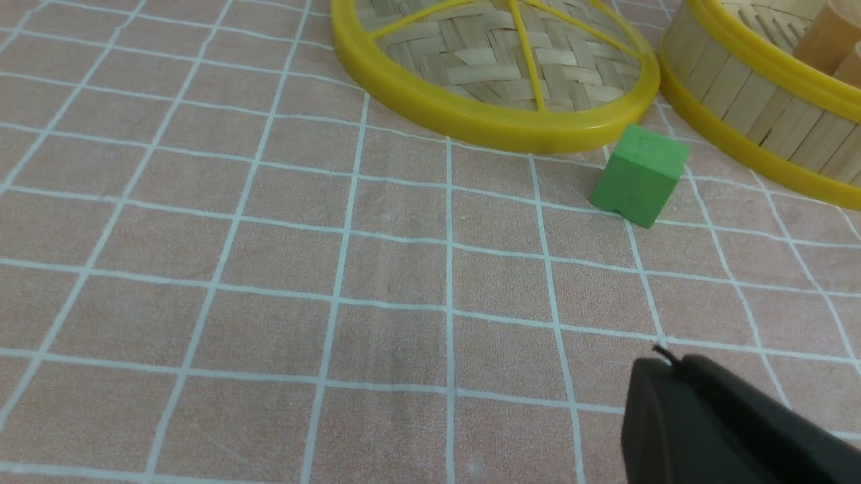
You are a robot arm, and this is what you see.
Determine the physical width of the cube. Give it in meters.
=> About 0.035 m.
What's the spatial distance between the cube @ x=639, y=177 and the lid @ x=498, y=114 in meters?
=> About 0.085 m.
